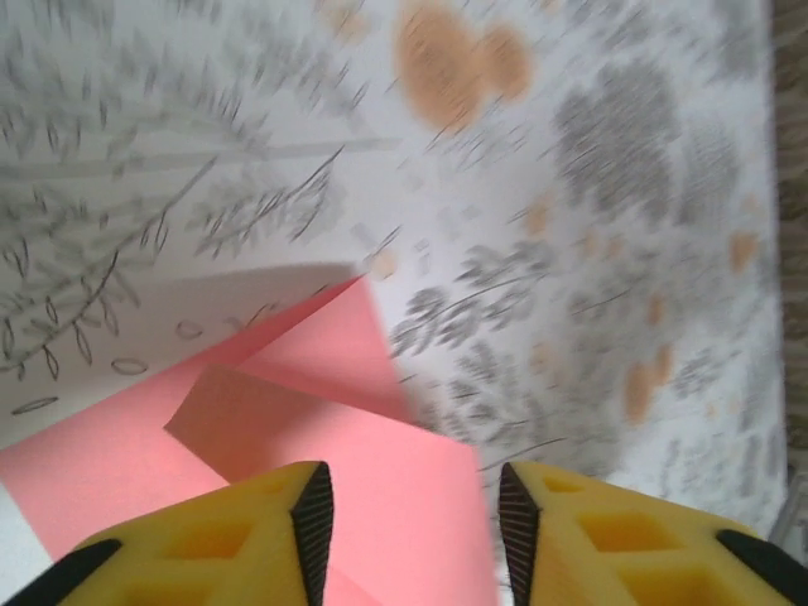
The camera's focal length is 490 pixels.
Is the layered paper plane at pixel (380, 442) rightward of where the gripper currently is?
no
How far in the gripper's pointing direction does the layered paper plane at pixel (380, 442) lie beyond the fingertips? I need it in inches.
2 inches
